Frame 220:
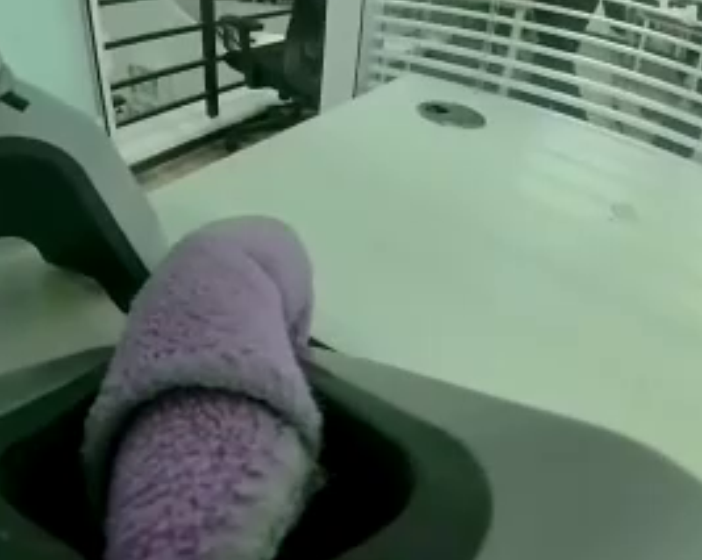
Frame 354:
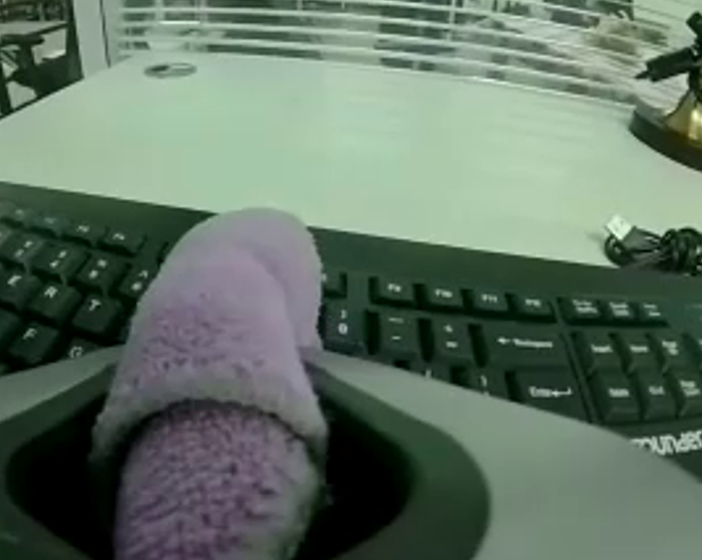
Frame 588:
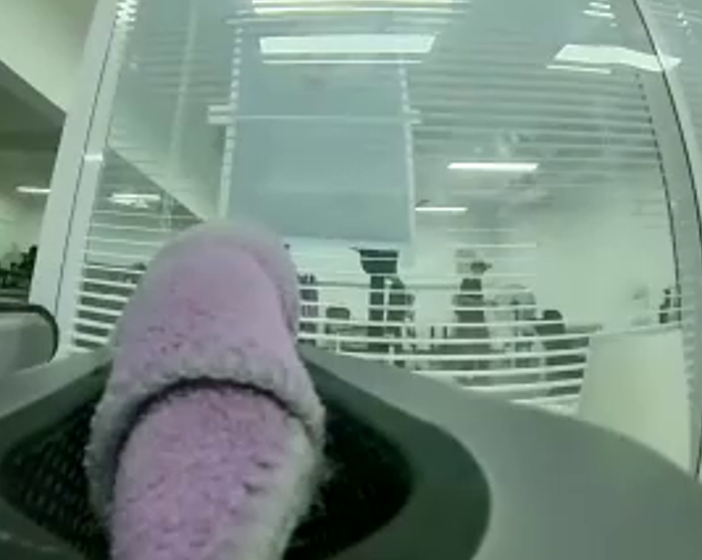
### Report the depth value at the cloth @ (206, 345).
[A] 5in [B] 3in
B

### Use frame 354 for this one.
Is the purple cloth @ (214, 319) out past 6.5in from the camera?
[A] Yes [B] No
B

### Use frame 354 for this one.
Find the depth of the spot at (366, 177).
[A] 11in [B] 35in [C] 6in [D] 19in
A

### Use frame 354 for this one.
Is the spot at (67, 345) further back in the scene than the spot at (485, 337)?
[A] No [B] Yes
A

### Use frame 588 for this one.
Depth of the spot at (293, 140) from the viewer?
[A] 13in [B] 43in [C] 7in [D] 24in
D

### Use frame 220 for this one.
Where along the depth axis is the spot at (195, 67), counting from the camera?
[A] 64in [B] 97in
A

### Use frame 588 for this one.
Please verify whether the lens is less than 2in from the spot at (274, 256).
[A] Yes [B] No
B

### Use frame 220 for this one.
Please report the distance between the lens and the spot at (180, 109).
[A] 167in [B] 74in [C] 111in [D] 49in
B

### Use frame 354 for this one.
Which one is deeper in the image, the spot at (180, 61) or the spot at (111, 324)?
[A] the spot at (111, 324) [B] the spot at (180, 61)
B

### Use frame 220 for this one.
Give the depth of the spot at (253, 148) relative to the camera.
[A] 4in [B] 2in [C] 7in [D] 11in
D

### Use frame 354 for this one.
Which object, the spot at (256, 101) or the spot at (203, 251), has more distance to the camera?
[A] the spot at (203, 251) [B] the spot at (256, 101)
B

